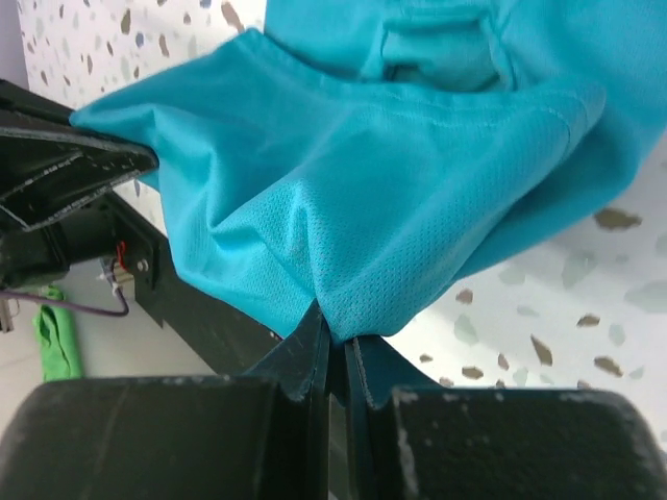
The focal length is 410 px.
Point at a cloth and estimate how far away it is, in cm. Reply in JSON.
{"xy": [364, 198], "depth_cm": 13.3}
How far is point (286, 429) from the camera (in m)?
0.043
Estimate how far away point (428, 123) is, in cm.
17.5
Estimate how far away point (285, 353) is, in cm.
9.1
